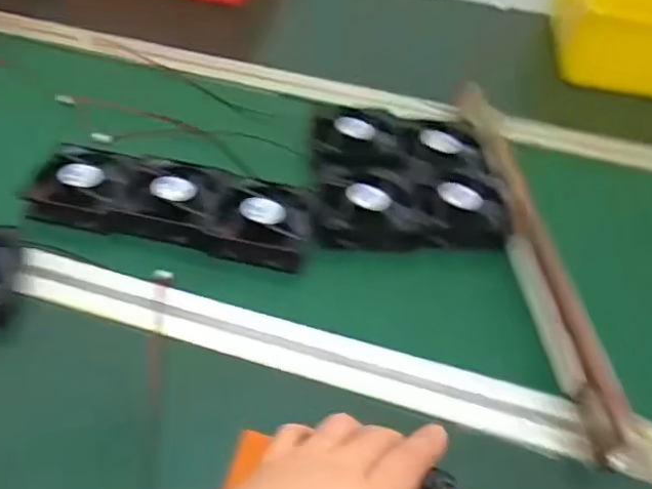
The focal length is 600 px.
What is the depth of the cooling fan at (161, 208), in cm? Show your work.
Opposite edges: (127, 192), (215, 211)
Physical size ≈ 7.5 cm
Size in the image = √((215 − 127)² + (211 − 192)²) = 90 px
Depth = focal length × physical size ÷ size in the image = 600 × 7.5 ÷ 90 = 50.0 cm
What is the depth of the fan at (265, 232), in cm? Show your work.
Opposite edges: (215, 213), (312, 234)
Physical size ≈ 8.1 cm
Size in the image = √((312 − 215)² + (234 − 213)²) = 99 px
Depth = focal length × physical size ÷ size in the image = 600 × 8.1 ÷ 99 = 49.1 cm
